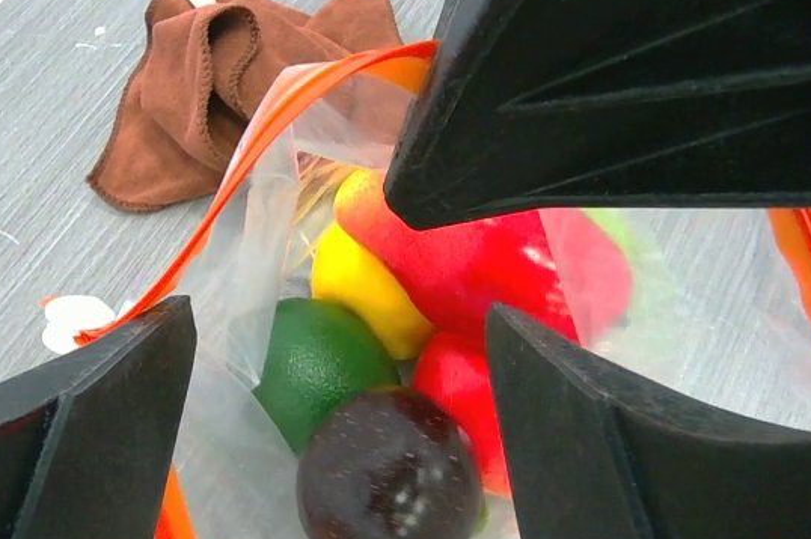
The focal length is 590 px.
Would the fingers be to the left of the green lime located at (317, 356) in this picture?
no
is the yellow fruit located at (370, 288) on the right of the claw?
yes
